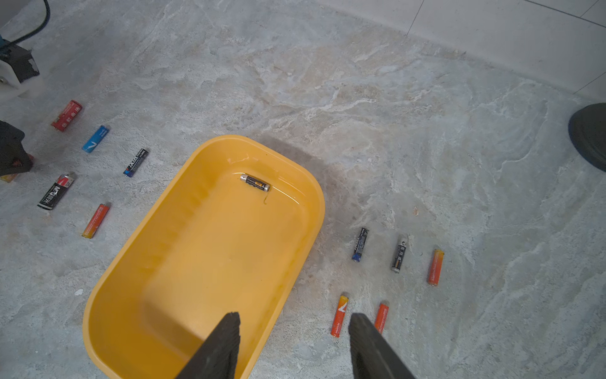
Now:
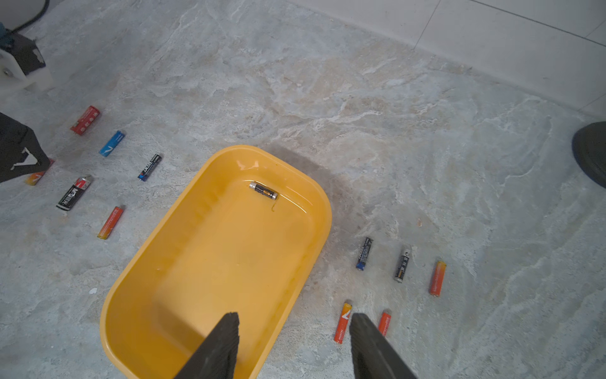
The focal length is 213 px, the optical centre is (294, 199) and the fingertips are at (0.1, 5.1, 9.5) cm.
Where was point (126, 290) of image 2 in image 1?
[110, 289]
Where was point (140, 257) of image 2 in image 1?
[124, 255]
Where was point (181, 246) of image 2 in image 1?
[169, 242]
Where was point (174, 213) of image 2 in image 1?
[160, 209]
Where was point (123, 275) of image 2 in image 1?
[107, 273]
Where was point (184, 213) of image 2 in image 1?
[171, 208]
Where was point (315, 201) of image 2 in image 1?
[309, 192]
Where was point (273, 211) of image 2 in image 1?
[265, 204]
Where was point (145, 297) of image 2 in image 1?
[132, 297]
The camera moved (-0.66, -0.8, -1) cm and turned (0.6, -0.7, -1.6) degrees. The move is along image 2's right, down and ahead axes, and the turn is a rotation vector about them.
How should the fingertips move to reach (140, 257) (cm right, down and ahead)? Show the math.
Same point in image 1: (124, 255)
Lens distortion: small
With the camera's turn undone = (124, 255) rotated by (-0.6, 0.7, 1.6) degrees = (126, 252)
Shift in x = 126 - 140 = -14 px
Pixels from centre = 126 - 294 = -168 px
Depth = (focal length × move right - pixels from centre × move ahead) / shift = (213 × (-0.66) - (-168) × (-1)) / (-14) = (-140.58 - 168) / (-14) = -308.58 / (-14) = 22.0 cm
Right of the camera ≈ -15.9 cm
Down from the camera ≈ 5.6 cm
Offset = (right, down, depth) - fingertips = (-15.9, 5.6, 22.0) - (0.1, 5.1, 9.5) = (-16.0, 0.5, 12.5) cm
If I closed now, would that point be between the fingertips? no
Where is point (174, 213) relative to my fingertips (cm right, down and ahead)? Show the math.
Same point in image 1: (160, 209)
Lens distortion: small
With the camera's turn undone = (160, 209) rotated by (-0.6, 0.7, 1.6) degrees = (163, 207)
Shift in x = 163 - 174 = -11 px
Pixels from centre = 163 - 294 = -131 px
Depth = (focal length × move right - pixels from centre × move ahead) / shift = (213 × (-0.66) - (-131) × (-1)) / (-11) = (-140.58 - 131) / (-11) = -271.58 / (-11) = 24.7 cm
Right of the camera ≈ -13.8 cm
Down from the camera ≈ 1.5 cm
Offset = (right, down, depth) - fingertips = (-13.8, 1.5, 24.7) - (0.1, 5.1, 9.5) = (-13.9, -3.6, 15.2) cm
If I closed now, would that point be between the fingertips? no
